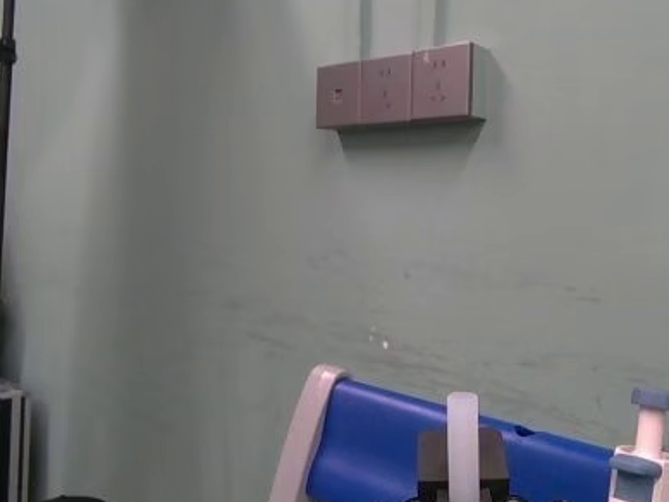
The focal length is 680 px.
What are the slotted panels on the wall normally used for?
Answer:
Plugging in electrical devices
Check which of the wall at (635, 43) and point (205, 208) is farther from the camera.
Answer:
point (205, 208)
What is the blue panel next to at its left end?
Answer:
It is next to a pale, rounded frame piece.
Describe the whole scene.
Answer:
The view shows a plain, pale green wall with some scuff marks and a row of mauve outlet boxes mounted high up. Along the bottom is a blue panel with a pale frame, with a black and white part in front of it. A thin dark pole and part of a dark object with a light edge are at the left side.
